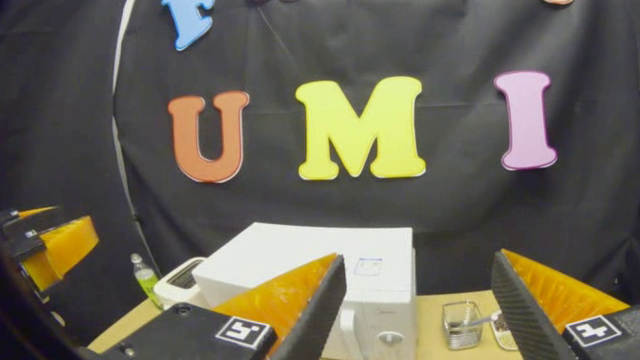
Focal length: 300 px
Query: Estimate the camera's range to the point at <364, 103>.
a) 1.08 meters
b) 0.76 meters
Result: b
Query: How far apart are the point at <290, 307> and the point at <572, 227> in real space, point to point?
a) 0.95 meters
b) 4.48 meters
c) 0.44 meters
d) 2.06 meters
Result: a
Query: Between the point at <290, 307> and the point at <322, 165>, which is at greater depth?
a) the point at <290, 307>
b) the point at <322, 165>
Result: b
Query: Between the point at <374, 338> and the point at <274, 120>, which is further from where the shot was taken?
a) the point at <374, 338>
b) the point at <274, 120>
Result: b
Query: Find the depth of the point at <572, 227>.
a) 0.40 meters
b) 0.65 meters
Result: b
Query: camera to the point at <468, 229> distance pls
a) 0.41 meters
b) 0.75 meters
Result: b
